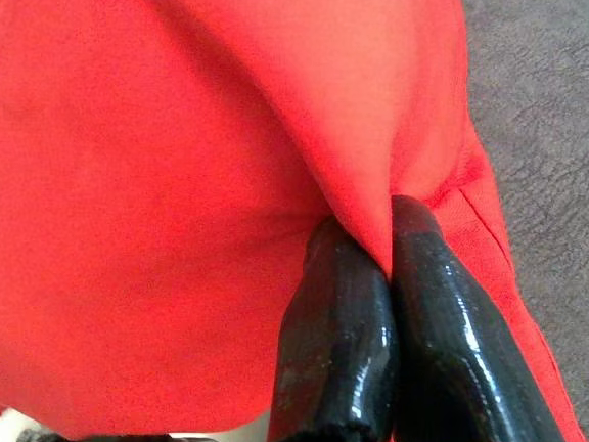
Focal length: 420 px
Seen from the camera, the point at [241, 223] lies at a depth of 9.4 cm.
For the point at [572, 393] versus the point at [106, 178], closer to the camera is the point at [106, 178].
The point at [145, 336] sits 12.0 cm from the camera.
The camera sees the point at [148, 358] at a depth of 12.4 cm.
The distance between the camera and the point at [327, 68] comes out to 7.1 cm.
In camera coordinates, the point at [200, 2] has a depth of 7.8 cm.
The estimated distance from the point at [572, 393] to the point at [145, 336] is 14.7 cm.
